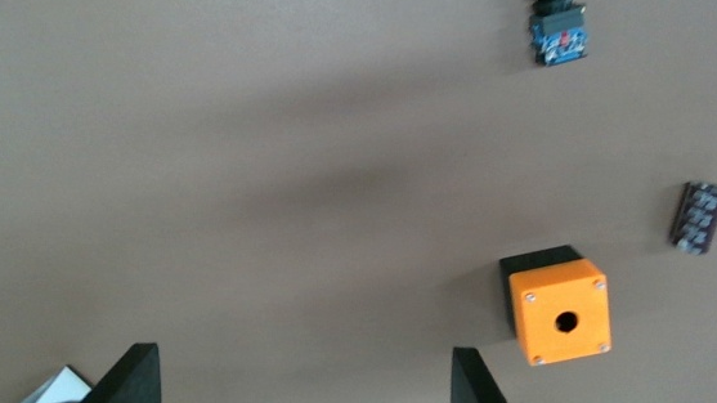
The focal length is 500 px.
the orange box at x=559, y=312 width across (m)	0.079
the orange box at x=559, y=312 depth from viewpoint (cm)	42.7
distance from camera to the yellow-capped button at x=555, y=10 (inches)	15.2
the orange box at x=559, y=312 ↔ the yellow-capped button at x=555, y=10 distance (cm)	25.0
